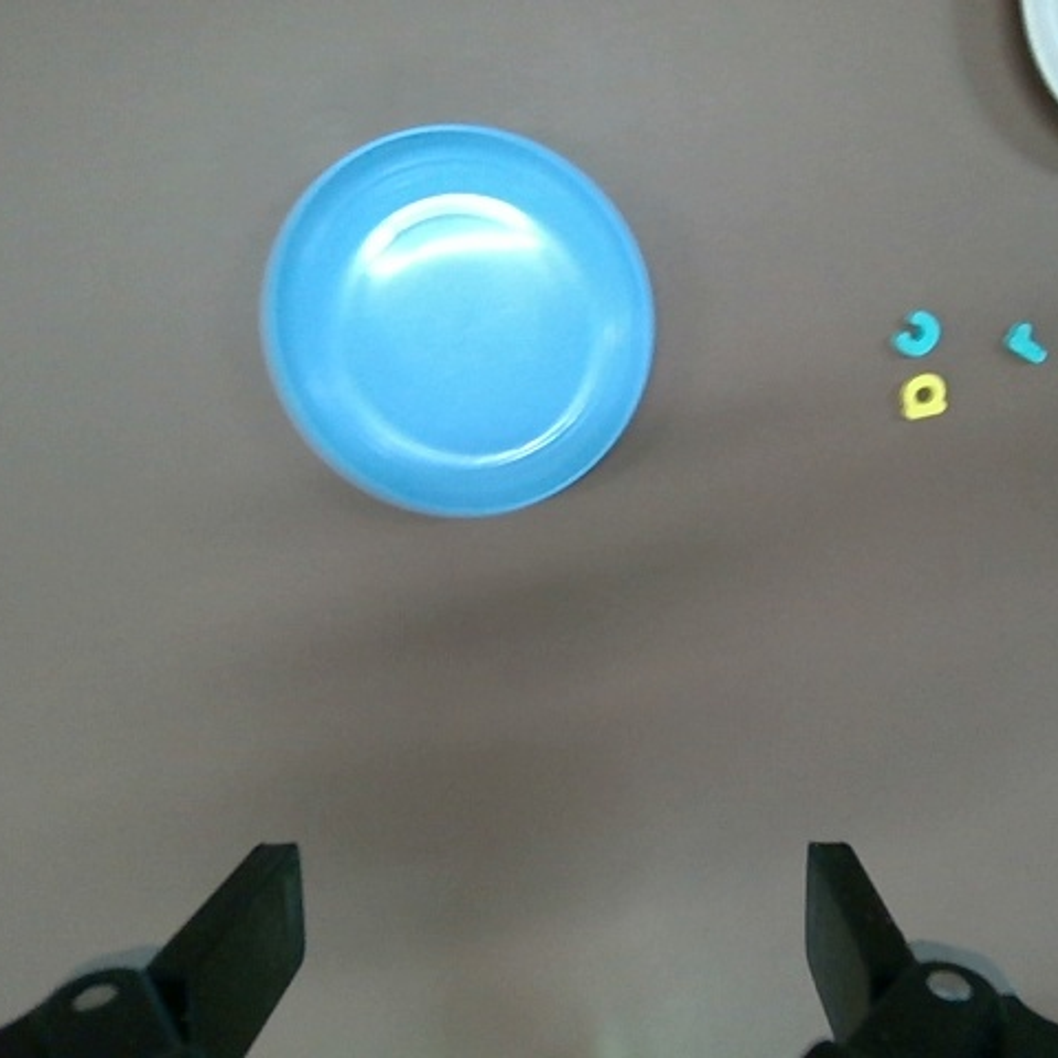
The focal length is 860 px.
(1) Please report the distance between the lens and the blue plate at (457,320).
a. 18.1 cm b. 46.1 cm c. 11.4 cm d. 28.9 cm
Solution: b
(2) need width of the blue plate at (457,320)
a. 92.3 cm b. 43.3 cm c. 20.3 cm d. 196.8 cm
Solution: c
